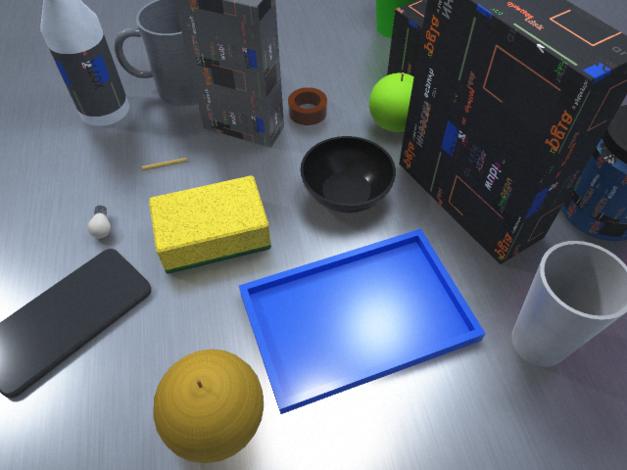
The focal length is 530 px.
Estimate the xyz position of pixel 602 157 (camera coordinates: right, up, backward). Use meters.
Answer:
(0.264, 0.071, -0.485)

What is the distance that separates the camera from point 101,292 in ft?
1.654

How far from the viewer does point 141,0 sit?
82.5cm

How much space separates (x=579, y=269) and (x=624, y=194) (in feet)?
0.367

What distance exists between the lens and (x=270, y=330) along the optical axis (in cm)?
48.5

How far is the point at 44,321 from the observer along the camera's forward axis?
19.14 inches

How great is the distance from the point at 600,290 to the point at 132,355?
1.307 ft

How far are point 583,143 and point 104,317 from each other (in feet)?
1.436

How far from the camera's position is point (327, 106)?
673 millimetres

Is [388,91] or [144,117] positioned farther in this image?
[144,117]

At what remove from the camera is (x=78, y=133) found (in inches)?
25.45

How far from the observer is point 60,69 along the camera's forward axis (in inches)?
23.47

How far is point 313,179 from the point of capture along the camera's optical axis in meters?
0.582

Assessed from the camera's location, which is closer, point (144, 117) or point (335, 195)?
point (335, 195)

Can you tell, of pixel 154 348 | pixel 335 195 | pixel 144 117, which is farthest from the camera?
pixel 144 117

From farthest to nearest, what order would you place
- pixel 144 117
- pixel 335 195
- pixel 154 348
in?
1. pixel 144 117
2. pixel 335 195
3. pixel 154 348

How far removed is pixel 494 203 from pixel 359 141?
16.8 cm

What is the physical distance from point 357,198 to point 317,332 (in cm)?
16.5

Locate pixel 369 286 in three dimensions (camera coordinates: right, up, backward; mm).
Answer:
(54, -50, -511)

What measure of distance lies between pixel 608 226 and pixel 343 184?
0.888 feet

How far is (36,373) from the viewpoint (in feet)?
1.498

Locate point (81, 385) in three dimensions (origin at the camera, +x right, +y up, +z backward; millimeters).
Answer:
(-199, -129, -459)
